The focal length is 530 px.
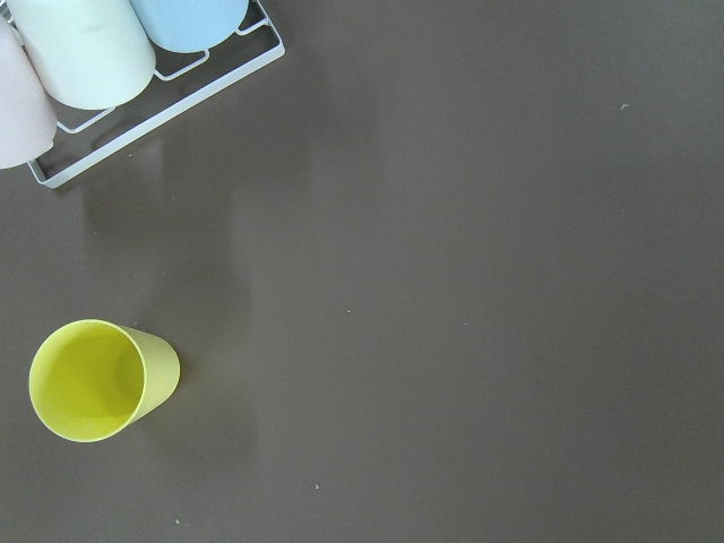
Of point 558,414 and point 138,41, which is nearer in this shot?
point 138,41

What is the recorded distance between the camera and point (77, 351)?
359 millimetres

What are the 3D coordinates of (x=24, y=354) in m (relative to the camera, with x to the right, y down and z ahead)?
(-0.265, 0.063, 0.411)

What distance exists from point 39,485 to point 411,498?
0.927 feet

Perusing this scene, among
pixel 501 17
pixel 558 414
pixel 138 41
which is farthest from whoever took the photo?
pixel 501 17

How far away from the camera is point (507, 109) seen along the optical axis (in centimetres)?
41.7

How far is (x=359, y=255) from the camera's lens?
0.408 m

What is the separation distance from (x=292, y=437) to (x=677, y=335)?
29.8 centimetres

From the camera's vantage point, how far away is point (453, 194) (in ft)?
1.348

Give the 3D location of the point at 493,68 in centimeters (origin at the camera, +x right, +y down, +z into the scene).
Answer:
(10.5, -16.5, 42.1)

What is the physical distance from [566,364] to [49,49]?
398 millimetres

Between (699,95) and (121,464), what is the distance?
531mm

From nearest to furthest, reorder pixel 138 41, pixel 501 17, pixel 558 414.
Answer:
pixel 138 41, pixel 558 414, pixel 501 17

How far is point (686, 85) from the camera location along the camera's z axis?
413 millimetres

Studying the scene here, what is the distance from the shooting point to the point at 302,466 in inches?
15.45

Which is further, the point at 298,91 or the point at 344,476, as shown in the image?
the point at 298,91

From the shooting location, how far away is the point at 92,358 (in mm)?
375

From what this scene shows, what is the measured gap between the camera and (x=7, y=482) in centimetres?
40.0

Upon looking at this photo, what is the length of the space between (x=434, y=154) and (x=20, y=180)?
0.336 meters

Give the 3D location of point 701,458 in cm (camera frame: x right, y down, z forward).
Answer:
(24.8, 13.4, 38.2)

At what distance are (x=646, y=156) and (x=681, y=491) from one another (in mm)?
251

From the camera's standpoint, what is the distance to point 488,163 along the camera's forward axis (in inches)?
16.24

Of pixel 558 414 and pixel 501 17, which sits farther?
pixel 501 17
